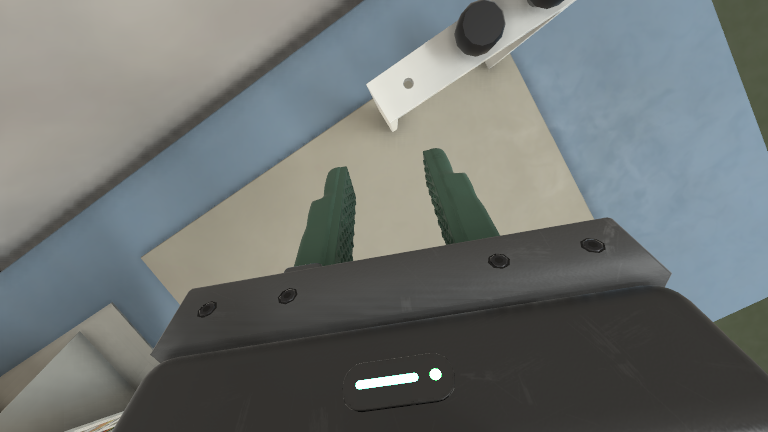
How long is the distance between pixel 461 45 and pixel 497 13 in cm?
2.5

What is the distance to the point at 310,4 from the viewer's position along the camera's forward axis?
14.03 inches

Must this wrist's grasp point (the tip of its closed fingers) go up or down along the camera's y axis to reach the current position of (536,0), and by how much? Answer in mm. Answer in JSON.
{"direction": "up", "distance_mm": 109}

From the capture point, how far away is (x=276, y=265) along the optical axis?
0.464 m

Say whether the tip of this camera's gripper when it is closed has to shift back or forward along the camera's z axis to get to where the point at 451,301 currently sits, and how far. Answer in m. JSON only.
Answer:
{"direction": "back", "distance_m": 0.098}

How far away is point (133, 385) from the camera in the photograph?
53.1 centimetres

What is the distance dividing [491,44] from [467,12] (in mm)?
23

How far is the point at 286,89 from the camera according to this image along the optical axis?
0.414m

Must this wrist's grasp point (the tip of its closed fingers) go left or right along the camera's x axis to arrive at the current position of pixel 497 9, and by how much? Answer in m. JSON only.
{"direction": "right", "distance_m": 0.064}

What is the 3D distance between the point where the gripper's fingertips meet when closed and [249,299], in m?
0.103

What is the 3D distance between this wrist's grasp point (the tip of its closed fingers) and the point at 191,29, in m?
0.260

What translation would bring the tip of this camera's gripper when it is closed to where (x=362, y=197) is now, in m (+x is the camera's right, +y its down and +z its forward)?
(-0.032, -0.004, 0.273)

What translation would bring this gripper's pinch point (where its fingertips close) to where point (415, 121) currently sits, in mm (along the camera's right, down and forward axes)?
(40, -104, 247)

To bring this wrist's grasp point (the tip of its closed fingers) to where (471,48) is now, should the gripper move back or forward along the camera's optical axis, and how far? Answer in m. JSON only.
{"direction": "forward", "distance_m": 0.025}

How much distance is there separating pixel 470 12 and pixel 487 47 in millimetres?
22

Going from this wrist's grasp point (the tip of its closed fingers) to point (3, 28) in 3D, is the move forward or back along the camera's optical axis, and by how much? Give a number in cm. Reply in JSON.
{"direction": "forward", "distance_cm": 2.5}

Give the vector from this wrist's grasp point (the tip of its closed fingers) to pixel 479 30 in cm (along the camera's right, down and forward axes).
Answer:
(5.4, -8.8, 2.0)

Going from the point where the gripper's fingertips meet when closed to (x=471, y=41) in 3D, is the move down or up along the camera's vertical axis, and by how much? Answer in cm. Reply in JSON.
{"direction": "up", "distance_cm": 8.2}

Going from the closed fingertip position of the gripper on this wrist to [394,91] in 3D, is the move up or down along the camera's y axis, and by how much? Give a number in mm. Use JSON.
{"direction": "up", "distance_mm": 68}

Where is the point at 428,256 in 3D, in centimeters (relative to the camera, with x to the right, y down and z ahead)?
(1.1, 1.0, 7.6)
